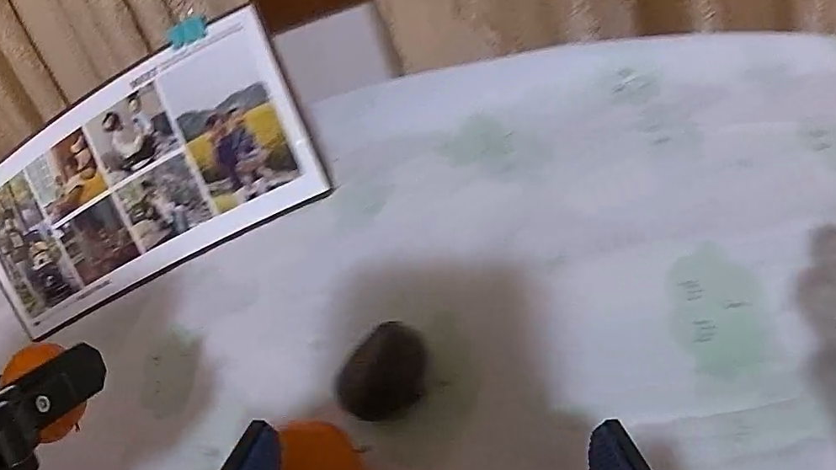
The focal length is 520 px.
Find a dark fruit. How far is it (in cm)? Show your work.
Pixel: (382, 381)
Edges: (349, 412), (422, 339)
Size in pixels = √((422 − 349)² + (412 − 339)²) = 103 px
Physical size ≈ 4.0 cm
Distance from the camera = focal length × physical size / size in pixels = 520 × 4.0 / 103 = 20.2 cm
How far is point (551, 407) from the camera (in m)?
0.181
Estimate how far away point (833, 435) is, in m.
0.132
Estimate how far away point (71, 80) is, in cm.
58.0
